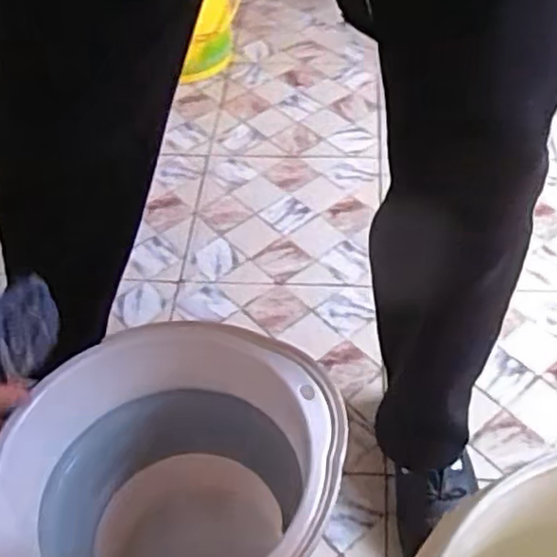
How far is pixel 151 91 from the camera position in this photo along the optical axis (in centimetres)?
62.6

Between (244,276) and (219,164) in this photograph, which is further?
(219,164)

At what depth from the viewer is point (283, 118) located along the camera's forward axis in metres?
1.256

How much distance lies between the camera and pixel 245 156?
118.6 cm

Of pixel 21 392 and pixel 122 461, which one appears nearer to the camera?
pixel 21 392

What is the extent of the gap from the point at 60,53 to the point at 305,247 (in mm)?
520

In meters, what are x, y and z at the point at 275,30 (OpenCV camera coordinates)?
(-0.005, -0.553, 1.542)

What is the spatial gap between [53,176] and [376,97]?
806mm

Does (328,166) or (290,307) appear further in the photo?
(328,166)

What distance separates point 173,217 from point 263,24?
67.5cm

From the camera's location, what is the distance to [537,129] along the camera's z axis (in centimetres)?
40.4

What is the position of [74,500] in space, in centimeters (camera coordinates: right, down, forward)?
(-19.3, 21.0, 60.4)

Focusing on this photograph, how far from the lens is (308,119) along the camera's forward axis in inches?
49.13

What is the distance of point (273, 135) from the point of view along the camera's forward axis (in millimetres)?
1220

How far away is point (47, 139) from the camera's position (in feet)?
1.987

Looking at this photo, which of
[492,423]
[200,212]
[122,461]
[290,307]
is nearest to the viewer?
[122,461]

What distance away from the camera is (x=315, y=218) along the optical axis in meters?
1.055

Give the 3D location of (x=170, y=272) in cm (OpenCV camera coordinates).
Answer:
(-16.6, -0.7, 101.9)

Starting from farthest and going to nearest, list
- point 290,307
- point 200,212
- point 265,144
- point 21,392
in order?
point 265,144 → point 200,212 → point 290,307 → point 21,392

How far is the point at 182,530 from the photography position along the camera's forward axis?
0.674 m

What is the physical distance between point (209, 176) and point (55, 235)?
1.700 ft

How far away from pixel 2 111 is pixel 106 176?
0.342 ft

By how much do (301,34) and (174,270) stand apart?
2.489ft
